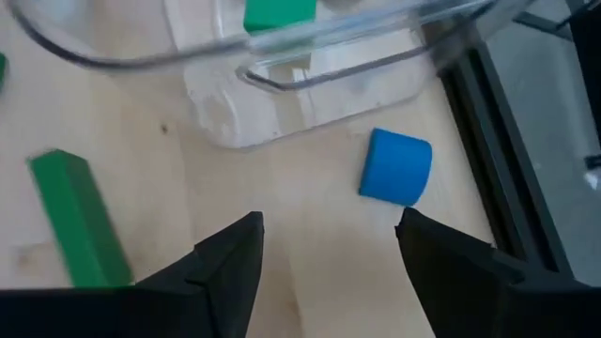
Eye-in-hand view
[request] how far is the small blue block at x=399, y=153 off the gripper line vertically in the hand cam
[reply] Up by 1.0 centimetres
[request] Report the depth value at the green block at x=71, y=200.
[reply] About 14.0 centimetres
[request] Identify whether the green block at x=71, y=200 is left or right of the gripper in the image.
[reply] Left
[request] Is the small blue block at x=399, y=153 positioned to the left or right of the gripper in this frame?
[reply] Right
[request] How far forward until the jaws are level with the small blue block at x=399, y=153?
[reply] About 5.3 centimetres
